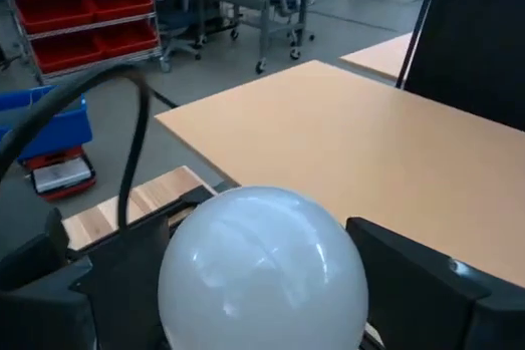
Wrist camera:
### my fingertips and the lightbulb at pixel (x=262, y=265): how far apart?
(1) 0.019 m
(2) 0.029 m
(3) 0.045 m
(2)

